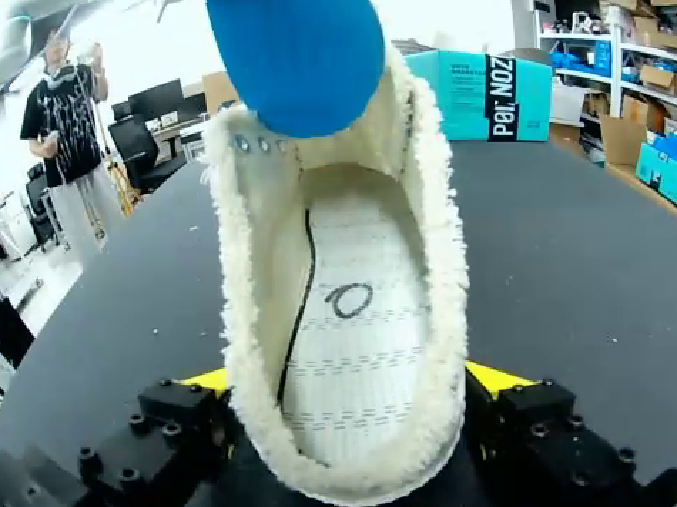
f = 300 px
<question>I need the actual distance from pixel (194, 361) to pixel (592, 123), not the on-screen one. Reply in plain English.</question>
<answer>approx 129.5 inches</answer>
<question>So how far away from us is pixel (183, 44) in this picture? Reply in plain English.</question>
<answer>89.6 inches from the camera.</answer>
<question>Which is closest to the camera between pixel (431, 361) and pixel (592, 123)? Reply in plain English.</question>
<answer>Pixel (431, 361) is closer.</answer>
